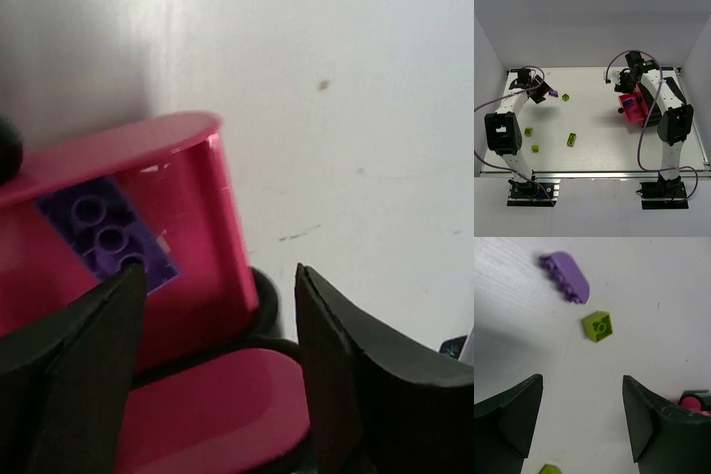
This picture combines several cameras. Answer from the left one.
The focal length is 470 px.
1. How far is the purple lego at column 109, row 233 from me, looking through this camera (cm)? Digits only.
19.8
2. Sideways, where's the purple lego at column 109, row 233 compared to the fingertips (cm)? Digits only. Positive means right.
-4.9
